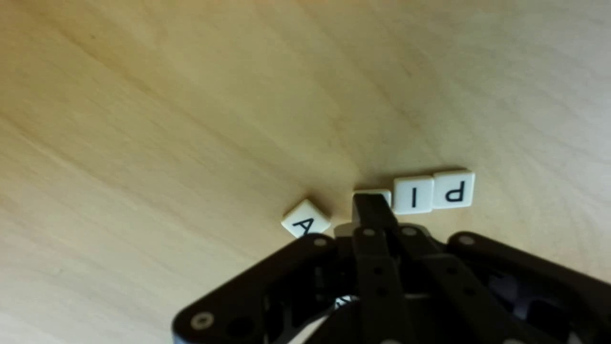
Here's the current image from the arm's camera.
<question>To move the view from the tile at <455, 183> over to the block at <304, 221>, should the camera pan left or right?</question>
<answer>left</answer>
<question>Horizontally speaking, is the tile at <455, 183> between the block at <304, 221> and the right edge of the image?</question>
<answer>yes</answer>
